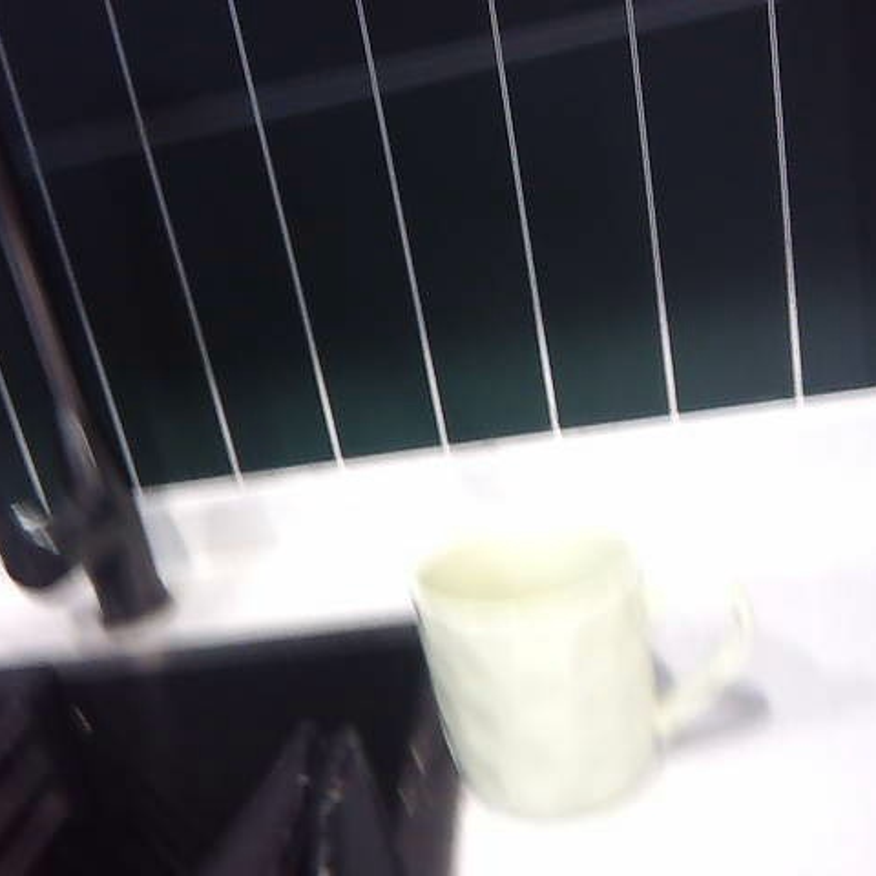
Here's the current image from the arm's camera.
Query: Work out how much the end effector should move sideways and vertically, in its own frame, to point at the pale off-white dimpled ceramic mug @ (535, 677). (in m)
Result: right: 0.049 m, down: 0.144 m
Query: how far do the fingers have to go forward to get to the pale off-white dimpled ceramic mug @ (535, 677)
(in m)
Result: 0.143 m
